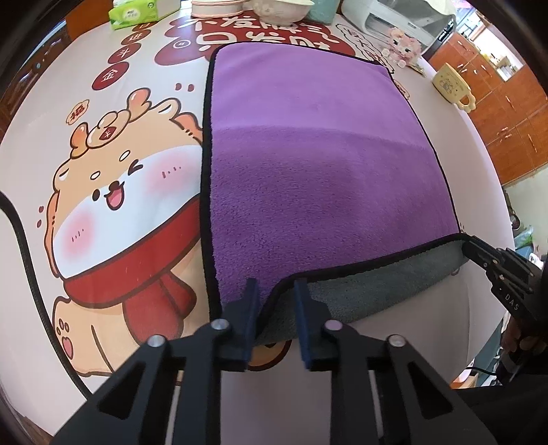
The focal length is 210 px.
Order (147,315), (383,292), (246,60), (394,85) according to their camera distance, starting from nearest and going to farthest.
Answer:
(147,315)
(383,292)
(246,60)
(394,85)

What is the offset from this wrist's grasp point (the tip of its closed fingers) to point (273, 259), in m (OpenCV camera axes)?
(0.001, -0.016, 0.007)

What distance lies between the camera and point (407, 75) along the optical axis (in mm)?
287

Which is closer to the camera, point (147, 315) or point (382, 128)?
point (147, 315)

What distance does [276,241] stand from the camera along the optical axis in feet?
0.464

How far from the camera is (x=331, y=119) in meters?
0.181

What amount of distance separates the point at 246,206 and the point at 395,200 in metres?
0.138

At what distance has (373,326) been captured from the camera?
0.147 m

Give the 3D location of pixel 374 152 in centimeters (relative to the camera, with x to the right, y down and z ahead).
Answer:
(10.2, -8.0, 18.3)

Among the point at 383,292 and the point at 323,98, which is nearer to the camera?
the point at 383,292

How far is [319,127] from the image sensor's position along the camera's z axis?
17.4 centimetres

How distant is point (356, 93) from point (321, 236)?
0.640 feet

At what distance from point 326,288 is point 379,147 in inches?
6.11

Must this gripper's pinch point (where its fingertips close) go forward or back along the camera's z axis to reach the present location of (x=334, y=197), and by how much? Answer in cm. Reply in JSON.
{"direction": "forward", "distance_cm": 2.9}

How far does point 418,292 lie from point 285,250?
0.446 feet

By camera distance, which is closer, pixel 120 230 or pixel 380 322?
pixel 120 230

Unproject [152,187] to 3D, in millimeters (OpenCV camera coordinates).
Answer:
(-89, -33, 137)

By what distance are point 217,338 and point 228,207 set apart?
91 mm

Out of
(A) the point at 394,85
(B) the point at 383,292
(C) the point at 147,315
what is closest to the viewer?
(C) the point at 147,315

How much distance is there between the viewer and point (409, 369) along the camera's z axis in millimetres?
52

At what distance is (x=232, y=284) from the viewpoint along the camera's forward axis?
12.9cm

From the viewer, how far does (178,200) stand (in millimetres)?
140

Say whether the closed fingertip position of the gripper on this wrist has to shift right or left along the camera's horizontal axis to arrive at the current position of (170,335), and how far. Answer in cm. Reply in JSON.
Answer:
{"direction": "left", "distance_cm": 6.9}

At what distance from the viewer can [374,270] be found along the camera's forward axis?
0.472 ft

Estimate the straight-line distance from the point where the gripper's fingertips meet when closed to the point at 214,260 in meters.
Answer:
0.041

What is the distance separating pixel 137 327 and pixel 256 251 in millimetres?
102

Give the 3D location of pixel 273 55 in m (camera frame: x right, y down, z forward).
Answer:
(0.001, -0.221, 0.194)
